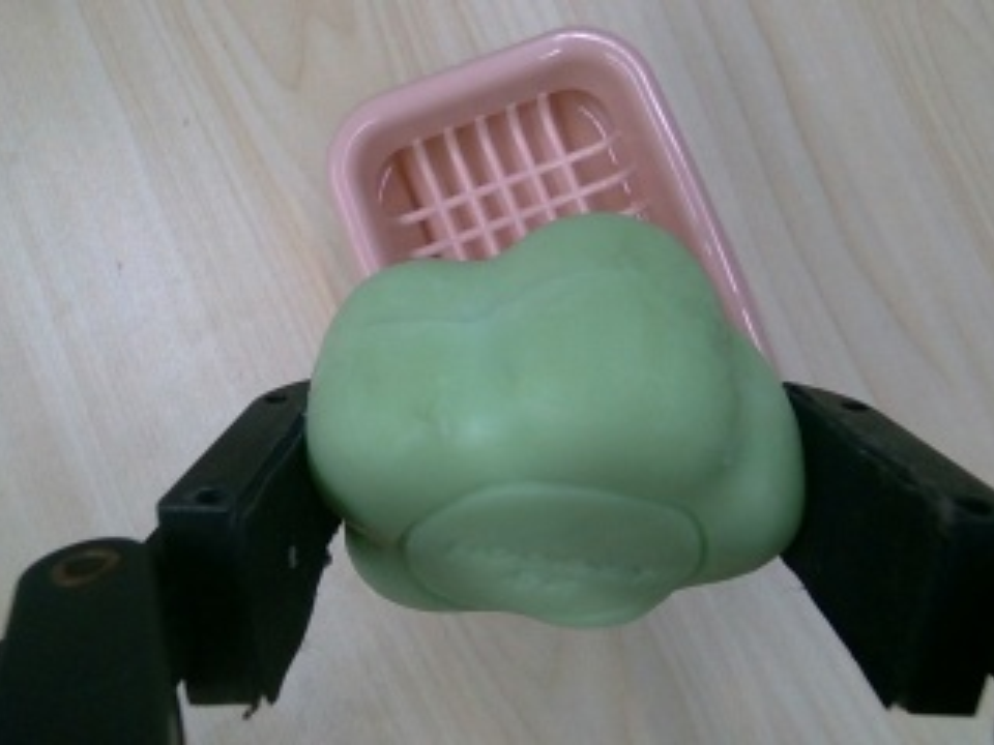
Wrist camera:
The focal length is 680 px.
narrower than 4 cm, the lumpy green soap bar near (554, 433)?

No

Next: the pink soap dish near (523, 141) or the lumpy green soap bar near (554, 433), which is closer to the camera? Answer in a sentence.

Of the lumpy green soap bar near (554, 433) and the pink soap dish near (523, 141), the one nearer the lens is the lumpy green soap bar.

